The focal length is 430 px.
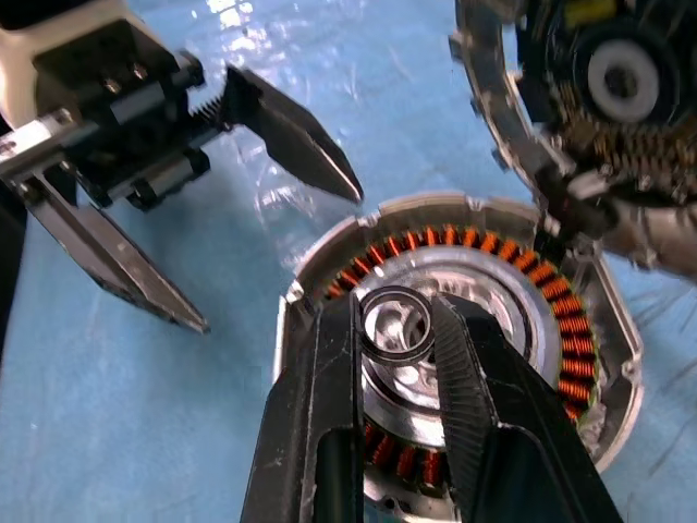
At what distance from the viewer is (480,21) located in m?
0.103

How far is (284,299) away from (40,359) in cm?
11.3

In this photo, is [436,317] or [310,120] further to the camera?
[310,120]

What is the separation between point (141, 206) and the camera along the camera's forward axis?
173 millimetres

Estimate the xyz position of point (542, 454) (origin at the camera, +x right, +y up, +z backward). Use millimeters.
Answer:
(26, -25, -56)

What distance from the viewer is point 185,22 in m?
0.337

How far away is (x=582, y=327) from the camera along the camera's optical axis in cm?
11.1

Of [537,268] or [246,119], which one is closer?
[537,268]

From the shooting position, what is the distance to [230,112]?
6.84 inches

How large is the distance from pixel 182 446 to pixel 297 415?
0.311 ft

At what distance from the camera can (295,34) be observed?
0.292 meters

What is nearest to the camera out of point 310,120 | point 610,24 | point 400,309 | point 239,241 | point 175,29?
point 610,24

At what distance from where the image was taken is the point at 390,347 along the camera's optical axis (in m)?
0.108

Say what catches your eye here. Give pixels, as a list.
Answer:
- small ring (394, 323)

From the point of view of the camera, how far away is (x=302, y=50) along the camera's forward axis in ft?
0.915

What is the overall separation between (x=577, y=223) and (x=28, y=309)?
0.213m

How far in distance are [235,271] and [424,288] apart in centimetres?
8.7

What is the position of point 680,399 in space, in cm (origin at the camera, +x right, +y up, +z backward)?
(9.5, -3.8, -12.0)
